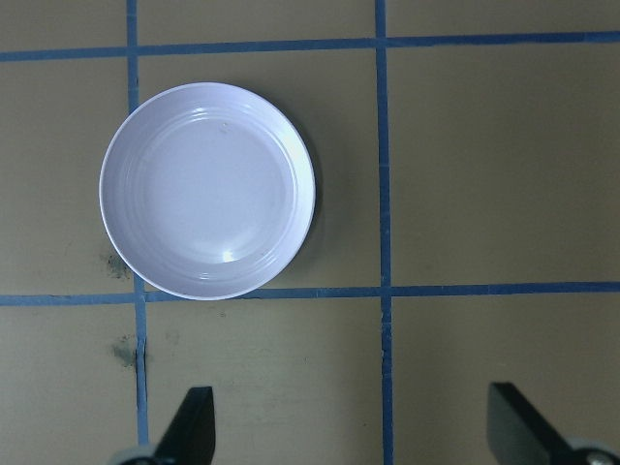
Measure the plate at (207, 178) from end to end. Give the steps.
True size ≈ 19.8 cm
Endpoints: (131, 267), (283, 114)
Size in the image = √((283 − 131)² + (267 − 114)²) = 216 px
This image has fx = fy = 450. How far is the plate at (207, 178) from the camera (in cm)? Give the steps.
Distance = focal length × true size / size in the image = 450 × 19.8 / 216 = 41.2 cm
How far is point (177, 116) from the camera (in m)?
0.421
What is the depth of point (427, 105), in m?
0.426
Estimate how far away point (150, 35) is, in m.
0.432
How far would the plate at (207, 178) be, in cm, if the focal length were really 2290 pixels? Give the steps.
Distance = focal length × true size / size in the image = 2290 × 19.8 / 216 = 209.9 cm
